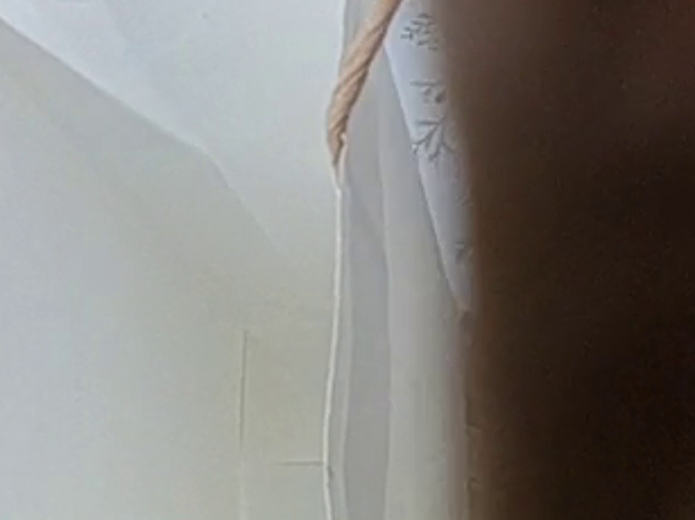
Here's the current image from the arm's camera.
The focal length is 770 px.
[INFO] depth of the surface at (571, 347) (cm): 35.1
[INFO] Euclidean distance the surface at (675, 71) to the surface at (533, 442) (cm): 23.1
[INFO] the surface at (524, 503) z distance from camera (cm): 32.5
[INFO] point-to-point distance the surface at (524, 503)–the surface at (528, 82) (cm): 23.5
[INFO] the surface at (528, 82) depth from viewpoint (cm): 42.8
